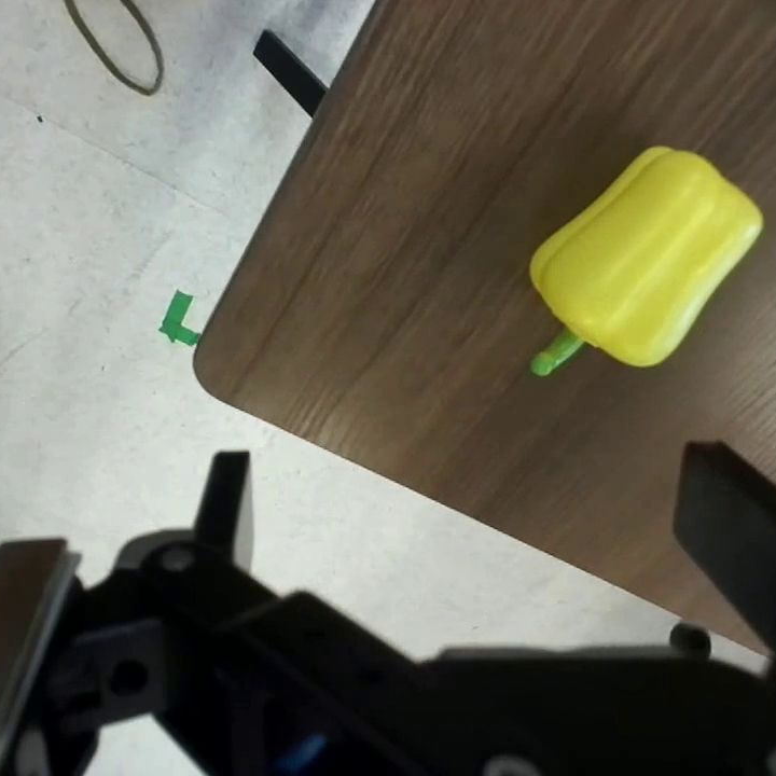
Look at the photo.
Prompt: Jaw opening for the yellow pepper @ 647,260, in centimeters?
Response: I'd estimate 4.6 centimeters.

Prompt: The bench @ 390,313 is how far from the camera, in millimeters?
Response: Roughly 280 millimeters.

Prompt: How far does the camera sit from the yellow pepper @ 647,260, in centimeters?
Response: 21.8 centimeters from the camera.

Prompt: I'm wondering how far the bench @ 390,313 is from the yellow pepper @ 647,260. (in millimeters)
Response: I'd say 92 millimeters.

